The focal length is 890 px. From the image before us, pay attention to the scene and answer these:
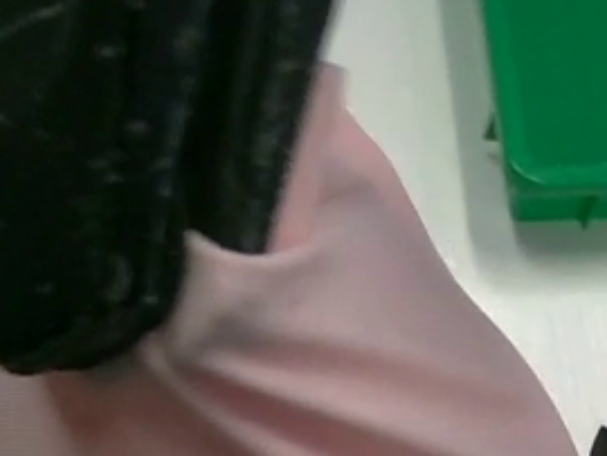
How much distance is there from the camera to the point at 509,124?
0.438 metres

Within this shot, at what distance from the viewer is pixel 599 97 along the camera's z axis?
0.522 m

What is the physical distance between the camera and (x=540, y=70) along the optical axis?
1.751ft

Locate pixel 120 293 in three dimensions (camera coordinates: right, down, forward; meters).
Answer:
(-0.010, 0.004, 0.052)

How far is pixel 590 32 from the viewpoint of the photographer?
21.58 inches

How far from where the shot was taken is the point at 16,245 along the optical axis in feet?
0.168

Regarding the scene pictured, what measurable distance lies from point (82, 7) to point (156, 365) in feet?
0.079

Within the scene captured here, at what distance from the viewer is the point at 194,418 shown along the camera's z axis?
62 millimetres

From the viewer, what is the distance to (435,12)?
56.0 cm

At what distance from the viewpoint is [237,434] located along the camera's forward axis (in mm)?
63

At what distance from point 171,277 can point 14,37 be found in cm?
1.6

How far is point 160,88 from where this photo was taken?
4.8cm

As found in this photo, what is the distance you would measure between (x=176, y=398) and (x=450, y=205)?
43.8 centimetres

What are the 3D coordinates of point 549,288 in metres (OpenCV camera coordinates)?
(0.131, 0.032, 0.463)

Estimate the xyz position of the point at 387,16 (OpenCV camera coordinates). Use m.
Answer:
(0.052, -0.127, 0.559)
